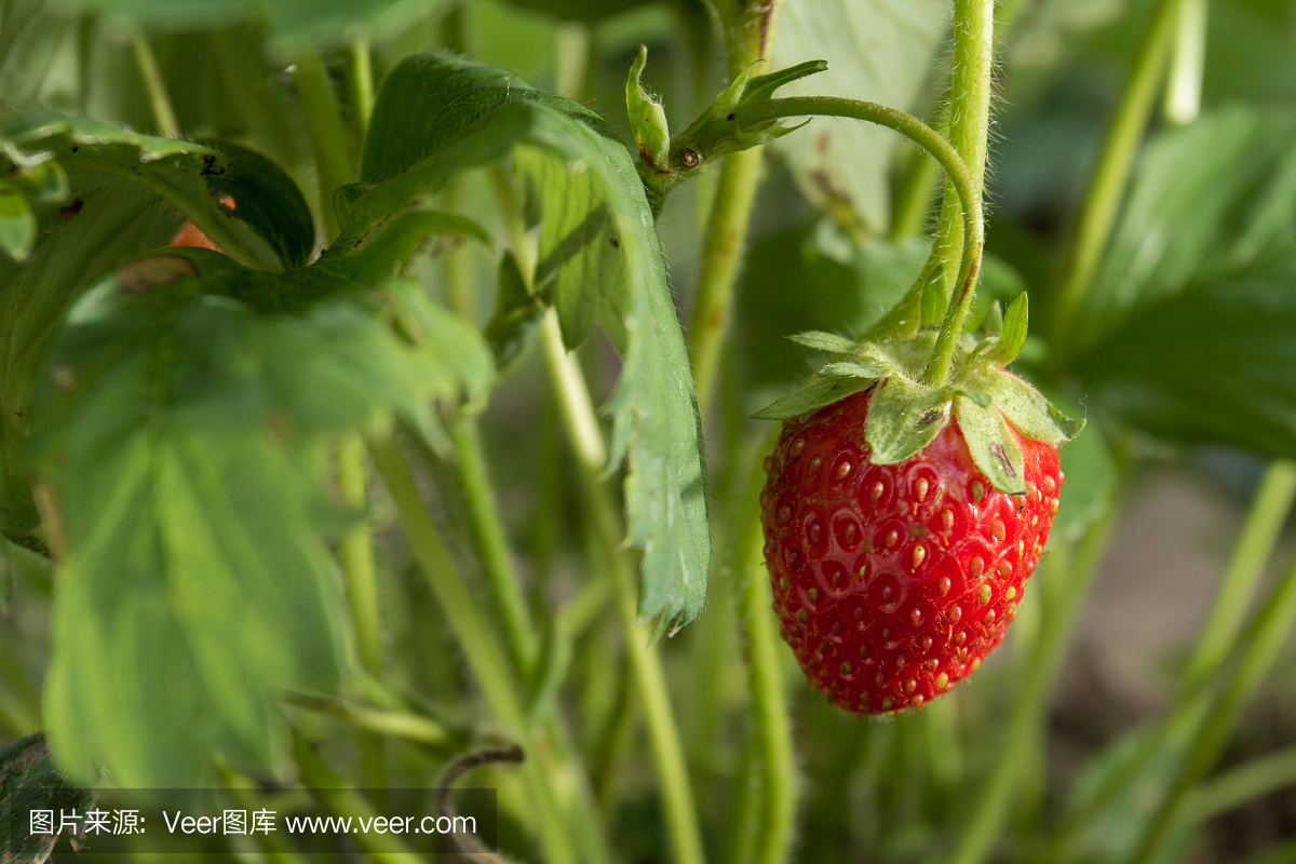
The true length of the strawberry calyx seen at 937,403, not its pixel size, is 1.2 in.
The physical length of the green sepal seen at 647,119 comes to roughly 0.4 in.
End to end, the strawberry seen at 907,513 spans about 1.7 in.
